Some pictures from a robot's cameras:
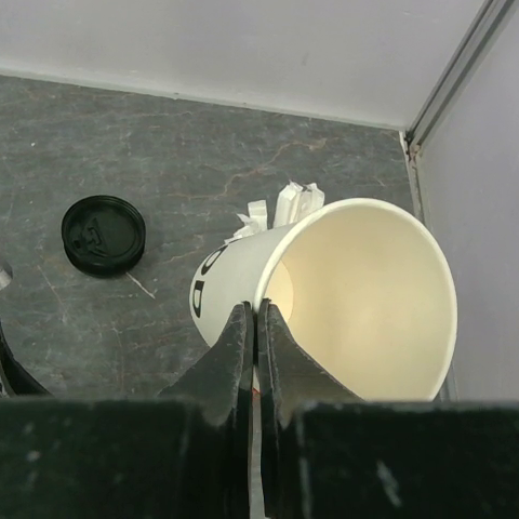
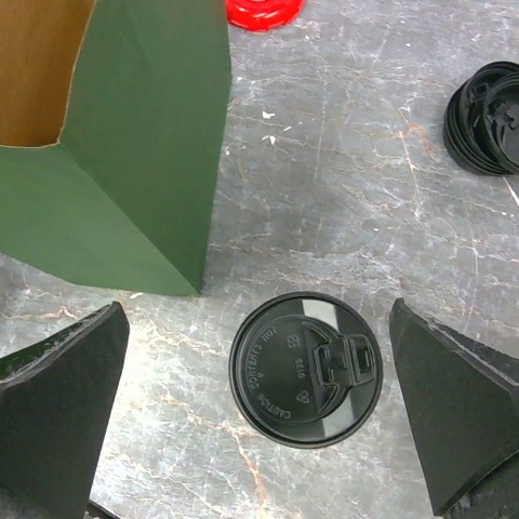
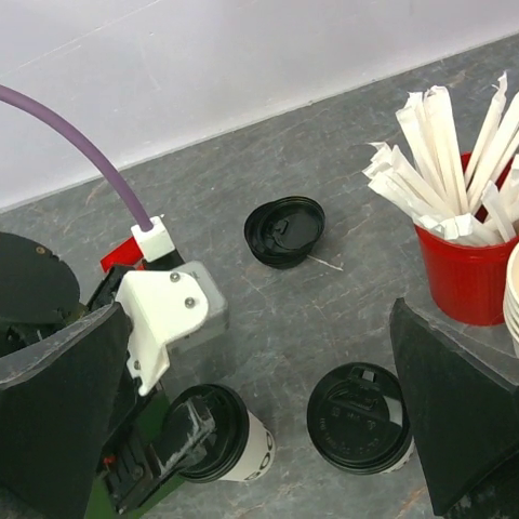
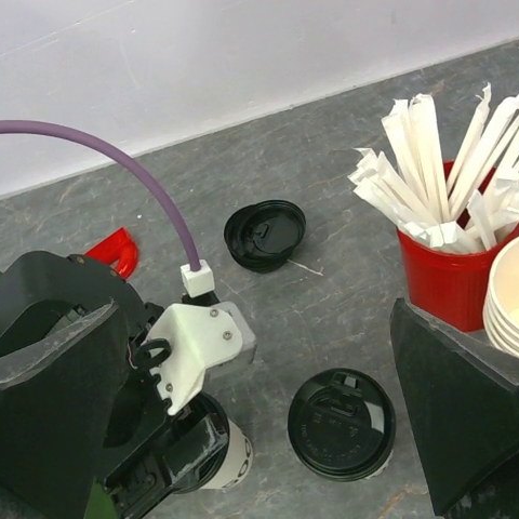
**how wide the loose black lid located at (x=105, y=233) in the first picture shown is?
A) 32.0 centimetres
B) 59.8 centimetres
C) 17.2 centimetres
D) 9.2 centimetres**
D)

